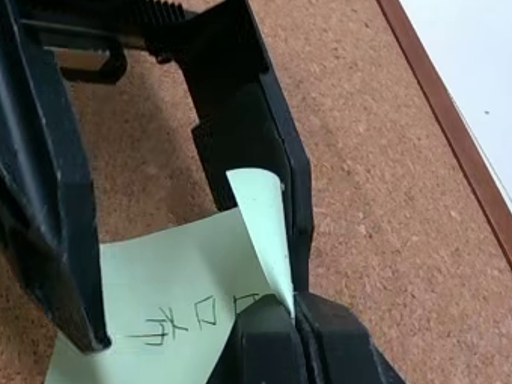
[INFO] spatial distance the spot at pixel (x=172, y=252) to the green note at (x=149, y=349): 2 cm
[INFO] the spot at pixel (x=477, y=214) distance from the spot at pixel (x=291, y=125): 15 cm
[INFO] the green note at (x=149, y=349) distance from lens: 11 cm
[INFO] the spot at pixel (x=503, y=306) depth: 24 cm
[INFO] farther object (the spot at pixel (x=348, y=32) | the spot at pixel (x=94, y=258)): The spot at pixel (x=348, y=32)
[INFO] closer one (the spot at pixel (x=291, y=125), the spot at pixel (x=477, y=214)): The spot at pixel (x=291, y=125)
